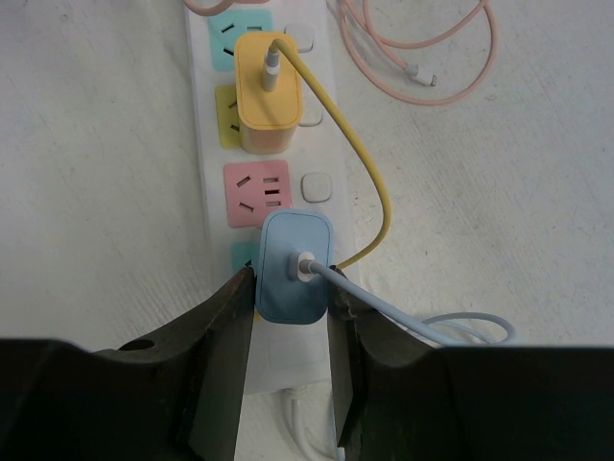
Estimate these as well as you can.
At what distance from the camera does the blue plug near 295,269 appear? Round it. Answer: 0.14 m.
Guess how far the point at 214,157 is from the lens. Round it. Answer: 0.19 m.
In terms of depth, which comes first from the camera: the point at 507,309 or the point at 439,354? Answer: The point at 439,354.
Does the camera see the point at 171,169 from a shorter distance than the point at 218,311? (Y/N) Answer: N.
